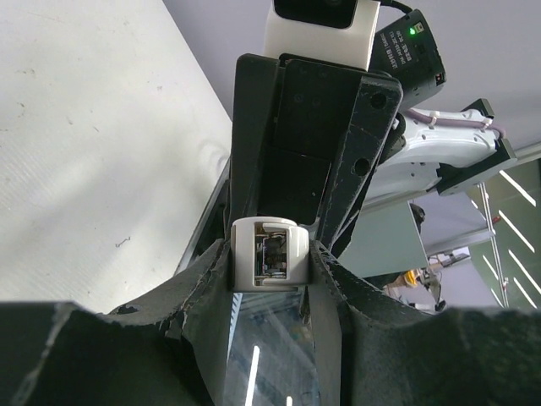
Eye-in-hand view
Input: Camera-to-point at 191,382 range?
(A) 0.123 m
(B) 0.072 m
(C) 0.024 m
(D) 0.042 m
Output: B
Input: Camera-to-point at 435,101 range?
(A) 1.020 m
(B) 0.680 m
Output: B
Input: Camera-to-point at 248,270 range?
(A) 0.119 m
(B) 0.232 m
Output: A
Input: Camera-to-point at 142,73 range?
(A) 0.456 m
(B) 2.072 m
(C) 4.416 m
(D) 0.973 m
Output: A
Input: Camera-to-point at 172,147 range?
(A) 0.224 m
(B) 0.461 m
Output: B
